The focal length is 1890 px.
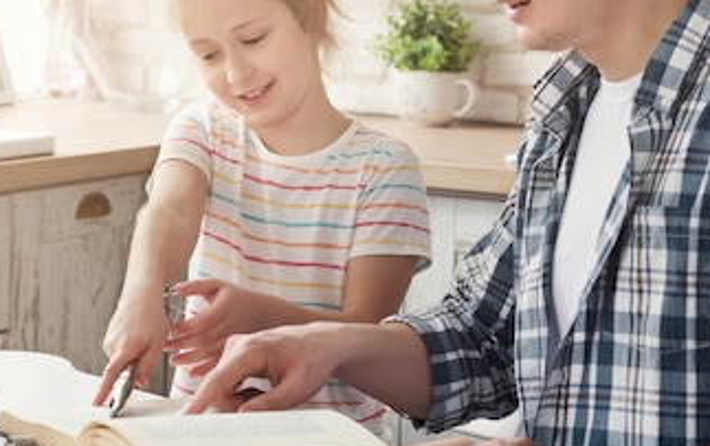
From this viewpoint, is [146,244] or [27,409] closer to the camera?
[27,409]

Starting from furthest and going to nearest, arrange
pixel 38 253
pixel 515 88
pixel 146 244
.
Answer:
pixel 515 88
pixel 38 253
pixel 146 244

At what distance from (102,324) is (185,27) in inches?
50.7

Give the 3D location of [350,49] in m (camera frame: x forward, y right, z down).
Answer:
(4.11, -0.01, -0.38)

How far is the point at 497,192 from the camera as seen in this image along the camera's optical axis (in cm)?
323

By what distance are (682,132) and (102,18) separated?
111 inches

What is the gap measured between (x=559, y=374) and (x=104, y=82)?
105 inches

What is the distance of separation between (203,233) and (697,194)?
0.86m

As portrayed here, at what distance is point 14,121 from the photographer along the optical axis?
12.6 ft

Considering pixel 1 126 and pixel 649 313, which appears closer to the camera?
pixel 649 313

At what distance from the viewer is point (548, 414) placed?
6.13 ft

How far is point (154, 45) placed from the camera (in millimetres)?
4359

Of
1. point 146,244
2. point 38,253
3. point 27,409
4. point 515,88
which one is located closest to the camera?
point 27,409

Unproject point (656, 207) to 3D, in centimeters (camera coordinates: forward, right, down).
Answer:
(177, 28, -1)

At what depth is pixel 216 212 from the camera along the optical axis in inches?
95.6

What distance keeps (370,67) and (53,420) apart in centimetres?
252

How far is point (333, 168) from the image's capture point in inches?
94.0

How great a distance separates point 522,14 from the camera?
184cm

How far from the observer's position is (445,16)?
3.93 m

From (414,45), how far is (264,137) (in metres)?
1.53

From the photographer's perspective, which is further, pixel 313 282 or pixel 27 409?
pixel 313 282

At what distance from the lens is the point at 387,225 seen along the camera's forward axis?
7.65 ft

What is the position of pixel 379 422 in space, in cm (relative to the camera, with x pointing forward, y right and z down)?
(223, 3, 23)
